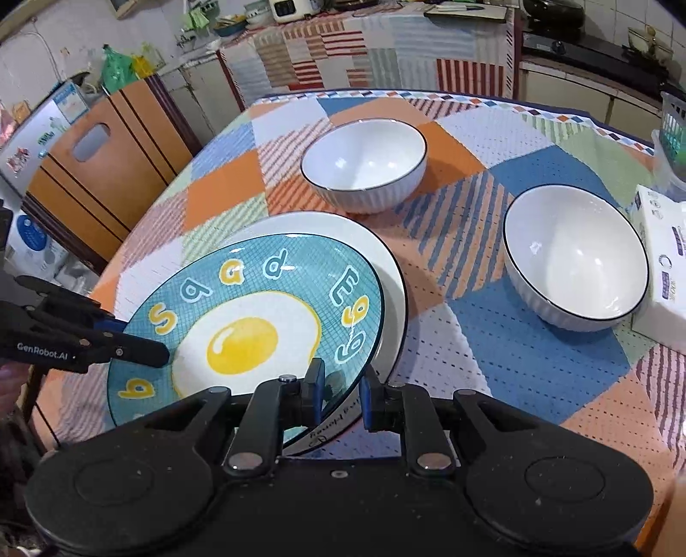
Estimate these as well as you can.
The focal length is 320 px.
What's the distance from my viewpoint to the spot at (494, 227)?
A. 26.4 centimeters B. 127.4 centimeters C. 58.0 centimeters
=> A.
the camera and the spot at (64, 278) more than 250 centimeters apart?
A. No B. Yes
=> A.
The spot at (188, 302) is how far from the camera?
A. 11.0 centimeters B. 23.1 centimeters
=> B.
